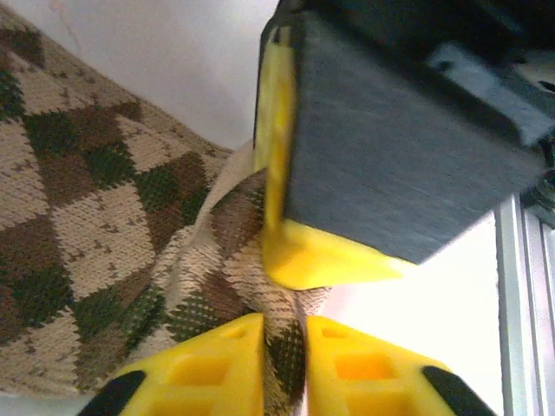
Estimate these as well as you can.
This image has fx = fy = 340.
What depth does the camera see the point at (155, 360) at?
Roughly 68 millimetres
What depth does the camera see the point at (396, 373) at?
Roughly 63 millimetres
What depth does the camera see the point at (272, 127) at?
Roughly 74 millimetres
